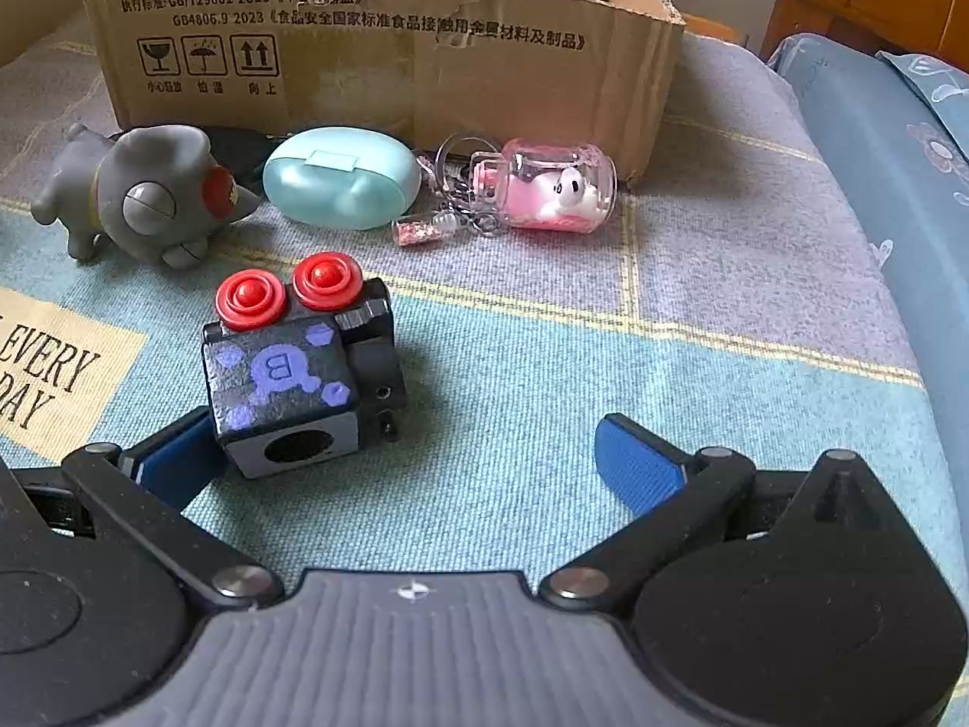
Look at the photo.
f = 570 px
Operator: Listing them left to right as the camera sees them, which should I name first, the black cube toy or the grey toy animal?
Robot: the grey toy animal
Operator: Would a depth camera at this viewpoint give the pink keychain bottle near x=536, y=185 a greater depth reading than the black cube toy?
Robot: yes
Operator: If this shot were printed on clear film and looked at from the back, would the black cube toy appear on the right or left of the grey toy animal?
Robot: left
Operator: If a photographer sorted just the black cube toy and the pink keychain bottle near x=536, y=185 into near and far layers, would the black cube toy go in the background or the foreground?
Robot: the foreground
